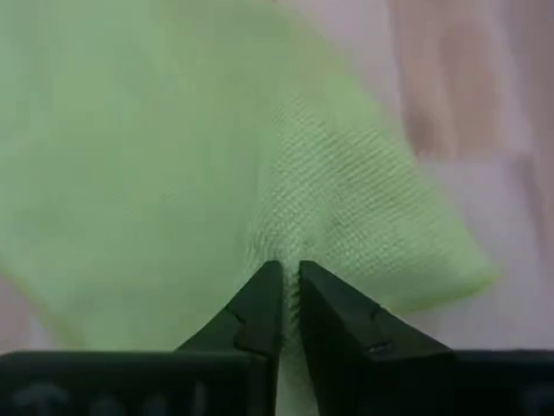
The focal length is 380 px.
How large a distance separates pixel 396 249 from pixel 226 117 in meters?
0.07

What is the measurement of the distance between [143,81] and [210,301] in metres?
0.09

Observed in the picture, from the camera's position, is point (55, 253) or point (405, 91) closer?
point (55, 253)

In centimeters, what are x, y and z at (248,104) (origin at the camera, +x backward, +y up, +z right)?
(-13.8, 3.8, -1.1)

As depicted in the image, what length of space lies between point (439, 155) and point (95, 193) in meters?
0.13

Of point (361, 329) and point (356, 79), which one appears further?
point (356, 79)

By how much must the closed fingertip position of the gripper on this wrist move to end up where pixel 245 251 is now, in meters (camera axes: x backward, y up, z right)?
(-0.016, 0.004, -0.014)

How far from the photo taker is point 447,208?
0.13 metres

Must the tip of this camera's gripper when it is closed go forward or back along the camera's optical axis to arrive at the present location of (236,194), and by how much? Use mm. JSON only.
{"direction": "forward", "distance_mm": 22}

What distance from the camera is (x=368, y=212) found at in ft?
0.41

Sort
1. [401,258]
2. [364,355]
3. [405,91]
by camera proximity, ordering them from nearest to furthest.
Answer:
[364,355] < [401,258] < [405,91]

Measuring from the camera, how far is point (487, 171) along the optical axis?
0.14 m

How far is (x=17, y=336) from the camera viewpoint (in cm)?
12.0

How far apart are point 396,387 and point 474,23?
0.512 feet

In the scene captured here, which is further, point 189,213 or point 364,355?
point 189,213

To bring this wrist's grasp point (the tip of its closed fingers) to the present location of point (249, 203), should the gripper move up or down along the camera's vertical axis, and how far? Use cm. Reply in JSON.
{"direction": "up", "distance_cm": 2.0}

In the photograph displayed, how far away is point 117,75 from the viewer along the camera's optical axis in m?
0.14

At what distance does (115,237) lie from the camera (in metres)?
0.13

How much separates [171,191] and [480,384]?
0.11m

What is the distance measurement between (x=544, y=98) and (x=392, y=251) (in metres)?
0.09

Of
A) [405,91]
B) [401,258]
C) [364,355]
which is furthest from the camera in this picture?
[405,91]

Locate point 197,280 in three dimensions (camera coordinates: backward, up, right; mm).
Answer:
(-125, -24, -27)

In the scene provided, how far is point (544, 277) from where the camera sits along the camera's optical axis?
13.3 cm

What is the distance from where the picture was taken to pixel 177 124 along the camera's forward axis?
136 mm

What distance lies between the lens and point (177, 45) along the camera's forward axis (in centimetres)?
14.3

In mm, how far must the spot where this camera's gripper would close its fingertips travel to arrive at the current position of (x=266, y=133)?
53

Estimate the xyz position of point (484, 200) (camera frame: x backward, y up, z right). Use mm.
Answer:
(-139, 3, 74)
